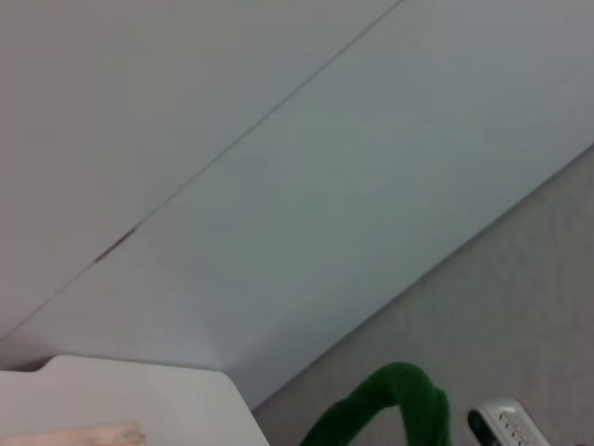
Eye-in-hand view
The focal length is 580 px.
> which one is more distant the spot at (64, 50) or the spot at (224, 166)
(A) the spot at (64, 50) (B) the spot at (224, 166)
B
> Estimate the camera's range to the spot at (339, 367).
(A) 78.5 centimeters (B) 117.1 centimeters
B
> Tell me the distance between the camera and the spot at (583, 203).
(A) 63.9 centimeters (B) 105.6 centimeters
B
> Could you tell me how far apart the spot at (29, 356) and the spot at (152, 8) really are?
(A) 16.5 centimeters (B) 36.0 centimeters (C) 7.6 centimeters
B
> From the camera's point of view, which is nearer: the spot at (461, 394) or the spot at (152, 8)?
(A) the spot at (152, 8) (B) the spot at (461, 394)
A
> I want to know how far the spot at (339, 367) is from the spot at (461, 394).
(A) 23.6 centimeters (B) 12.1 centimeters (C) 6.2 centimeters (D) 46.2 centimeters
A
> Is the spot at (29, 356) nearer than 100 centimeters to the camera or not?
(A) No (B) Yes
B
